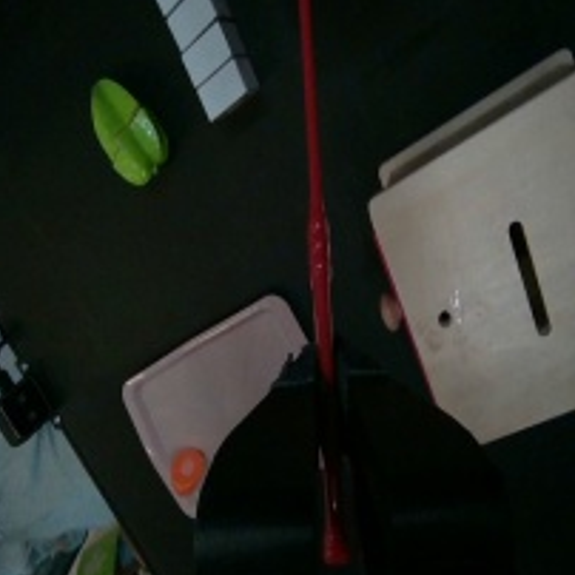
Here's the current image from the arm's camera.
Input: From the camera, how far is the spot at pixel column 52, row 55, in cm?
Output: 42.1 centimeters
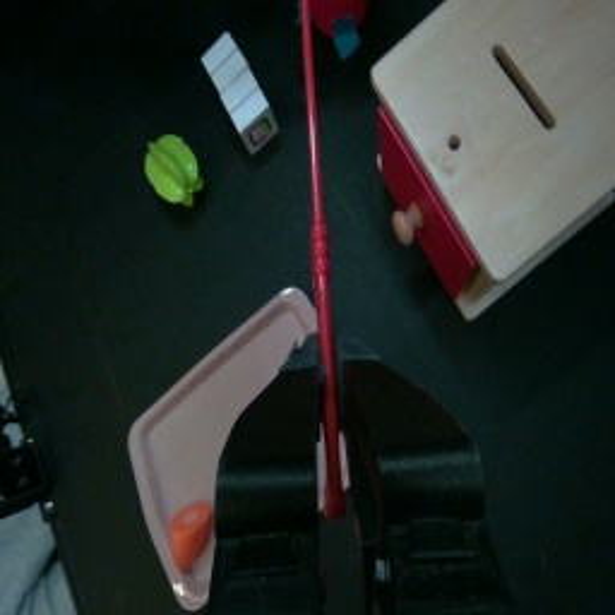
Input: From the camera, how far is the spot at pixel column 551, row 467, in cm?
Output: 30.6 centimeters
